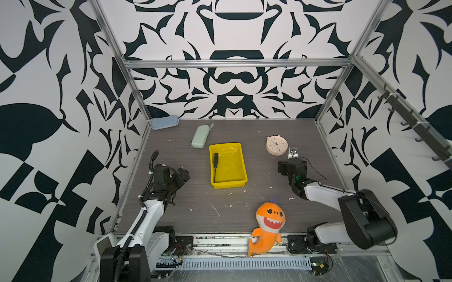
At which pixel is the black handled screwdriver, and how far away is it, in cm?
(216, 154), 102.6 cm
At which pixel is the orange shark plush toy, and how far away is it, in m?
(270, 215), 0.756 m
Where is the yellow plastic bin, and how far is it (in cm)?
(227, 165), 101.6 cm
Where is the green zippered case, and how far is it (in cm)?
(199, 138), 108.5 cm
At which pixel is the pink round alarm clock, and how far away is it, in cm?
(276, 145), 107.0 cm
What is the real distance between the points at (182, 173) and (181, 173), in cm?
0.7
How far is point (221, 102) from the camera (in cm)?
117.3
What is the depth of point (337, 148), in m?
1.08
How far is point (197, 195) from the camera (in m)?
0.91
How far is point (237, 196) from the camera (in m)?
0.90
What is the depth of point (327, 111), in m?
1.19
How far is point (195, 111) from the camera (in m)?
1.24
